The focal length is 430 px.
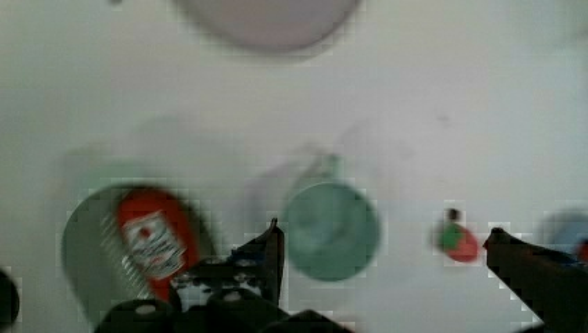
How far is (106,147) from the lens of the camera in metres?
0.527

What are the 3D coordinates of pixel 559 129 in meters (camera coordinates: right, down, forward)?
(0.316, -0.039, 0.524)

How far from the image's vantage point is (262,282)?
0.112 m

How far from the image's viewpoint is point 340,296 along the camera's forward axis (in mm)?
525

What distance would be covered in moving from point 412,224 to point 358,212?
68mm

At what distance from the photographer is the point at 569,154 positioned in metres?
0.523

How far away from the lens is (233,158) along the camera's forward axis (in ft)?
1.781

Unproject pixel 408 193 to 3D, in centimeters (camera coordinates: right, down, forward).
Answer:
(13.3, 3.9, 53.0)

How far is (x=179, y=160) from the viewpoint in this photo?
531 millimetres

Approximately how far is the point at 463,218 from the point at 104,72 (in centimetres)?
47.5

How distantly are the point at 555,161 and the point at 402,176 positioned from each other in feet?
0.606

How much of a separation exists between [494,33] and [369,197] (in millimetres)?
250

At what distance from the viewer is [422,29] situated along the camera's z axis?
0.533m

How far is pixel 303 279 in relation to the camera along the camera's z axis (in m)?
0.528
